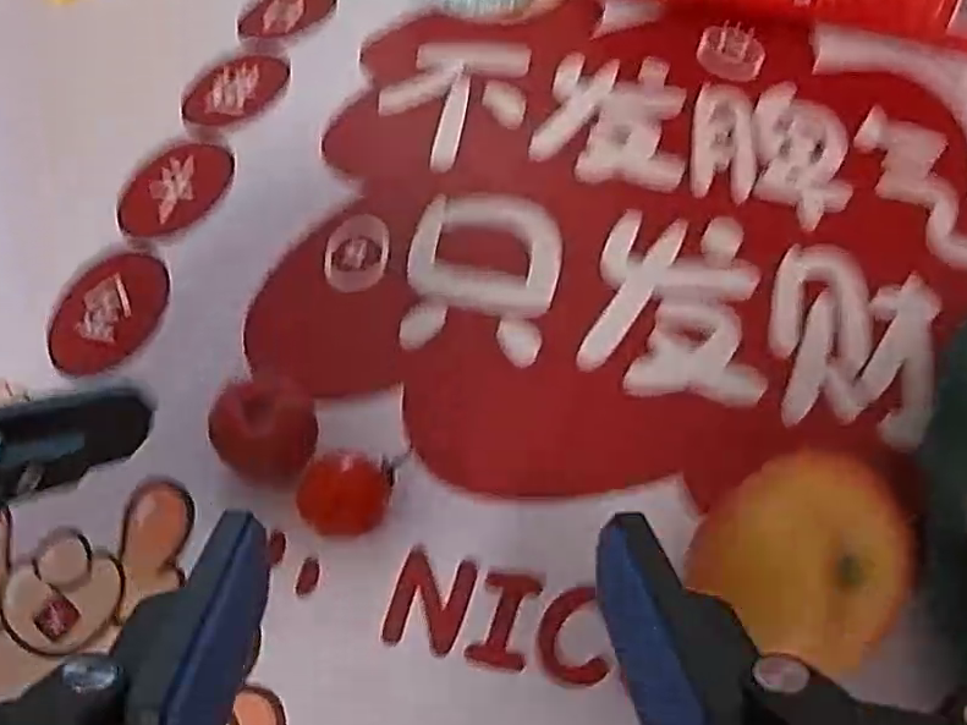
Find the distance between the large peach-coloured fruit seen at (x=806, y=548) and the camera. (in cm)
About 15.5 cm
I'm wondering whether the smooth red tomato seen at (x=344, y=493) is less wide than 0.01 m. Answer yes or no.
No
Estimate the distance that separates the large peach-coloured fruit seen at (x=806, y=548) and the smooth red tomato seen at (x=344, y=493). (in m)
About 0.129 m
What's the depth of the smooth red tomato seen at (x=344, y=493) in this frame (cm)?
About 21.5 cm
